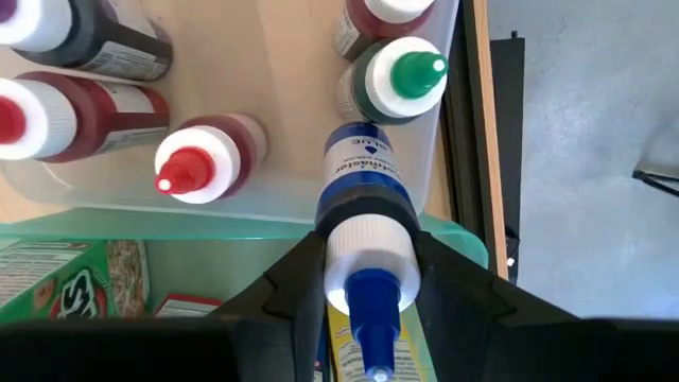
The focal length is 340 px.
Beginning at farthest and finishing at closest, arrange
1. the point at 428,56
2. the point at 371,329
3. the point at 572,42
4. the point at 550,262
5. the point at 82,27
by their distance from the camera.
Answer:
the point at 550,262
the point at 572,42
the point at 82,27
the point at 428,56
the point at 371,329

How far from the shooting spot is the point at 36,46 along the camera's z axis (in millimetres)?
124

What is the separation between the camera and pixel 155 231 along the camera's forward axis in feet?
0.621

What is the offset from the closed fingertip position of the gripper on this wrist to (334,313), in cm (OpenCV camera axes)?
(-1.2, 4.8, 7.5)

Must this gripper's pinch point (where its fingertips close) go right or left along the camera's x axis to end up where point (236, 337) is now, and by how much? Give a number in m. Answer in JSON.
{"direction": "left", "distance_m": 0.021}

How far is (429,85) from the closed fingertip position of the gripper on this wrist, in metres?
0.056

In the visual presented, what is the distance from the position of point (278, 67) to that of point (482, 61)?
0.396ft

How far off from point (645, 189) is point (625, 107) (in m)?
0.305

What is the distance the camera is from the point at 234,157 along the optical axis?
5.03 inches

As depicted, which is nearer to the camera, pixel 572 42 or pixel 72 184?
pixel 72 184

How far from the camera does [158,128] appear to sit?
194 millimetres

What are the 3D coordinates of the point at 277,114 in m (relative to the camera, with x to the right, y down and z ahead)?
(-0.037, -0.046, 0.212)

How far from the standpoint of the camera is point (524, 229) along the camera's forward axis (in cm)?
117.3

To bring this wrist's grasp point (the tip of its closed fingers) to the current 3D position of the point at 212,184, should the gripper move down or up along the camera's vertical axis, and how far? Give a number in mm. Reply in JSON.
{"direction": "up", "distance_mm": 20}

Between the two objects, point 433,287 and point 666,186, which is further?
point 666,186

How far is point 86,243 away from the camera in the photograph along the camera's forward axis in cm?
17.0

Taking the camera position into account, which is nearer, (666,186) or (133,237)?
(133,237)

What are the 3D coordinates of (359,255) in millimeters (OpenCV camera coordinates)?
(5, 17, 89)

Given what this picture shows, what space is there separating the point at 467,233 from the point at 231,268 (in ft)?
0.496

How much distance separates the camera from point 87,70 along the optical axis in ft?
0.490

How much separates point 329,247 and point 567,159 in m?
1.283

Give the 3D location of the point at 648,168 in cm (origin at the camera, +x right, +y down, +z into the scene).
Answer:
(105.7, -6.9, 116.1)

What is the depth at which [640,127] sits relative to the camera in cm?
112.4

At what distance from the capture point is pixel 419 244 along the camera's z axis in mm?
95

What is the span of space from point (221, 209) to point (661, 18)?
144.9cm

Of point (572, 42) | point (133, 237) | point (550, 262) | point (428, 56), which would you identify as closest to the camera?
point (428, 56)
